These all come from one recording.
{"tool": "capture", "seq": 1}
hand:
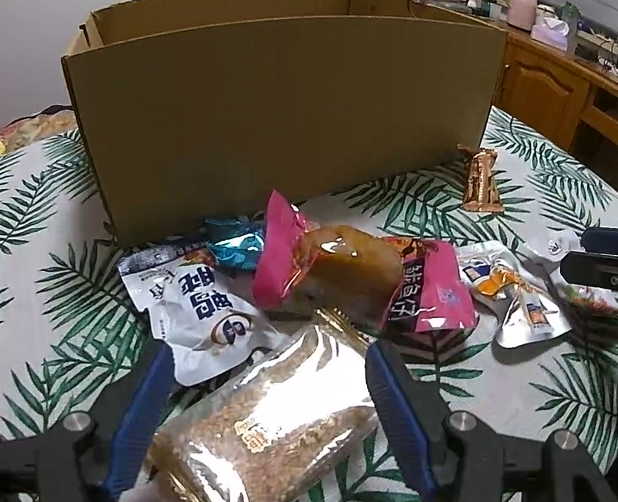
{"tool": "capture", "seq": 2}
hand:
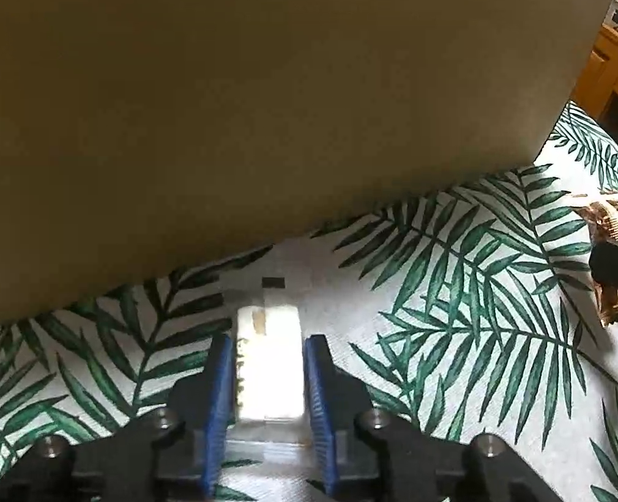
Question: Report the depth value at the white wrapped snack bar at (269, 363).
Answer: Around 0.114 m

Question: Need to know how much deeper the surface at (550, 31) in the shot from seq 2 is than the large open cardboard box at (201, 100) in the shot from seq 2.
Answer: Around 0.027 m

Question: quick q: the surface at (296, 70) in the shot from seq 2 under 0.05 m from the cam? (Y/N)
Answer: N

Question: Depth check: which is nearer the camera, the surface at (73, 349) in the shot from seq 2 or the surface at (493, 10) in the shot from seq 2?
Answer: The surface at (493, 10) in the shot from seq 2

